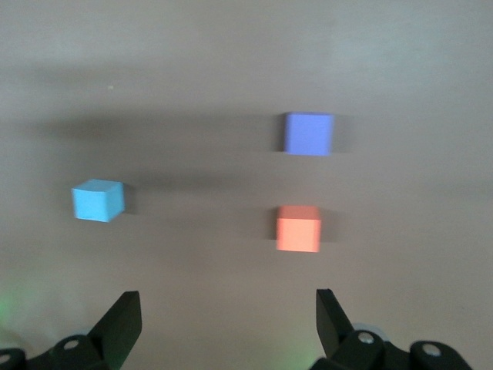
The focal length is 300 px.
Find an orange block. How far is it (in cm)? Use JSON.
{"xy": [298, 221], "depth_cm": 48.9}
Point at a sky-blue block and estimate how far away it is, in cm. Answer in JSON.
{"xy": [98, 198], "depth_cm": 52.5}
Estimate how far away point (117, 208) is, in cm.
57.4
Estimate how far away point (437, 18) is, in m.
0.419
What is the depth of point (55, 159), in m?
0.587
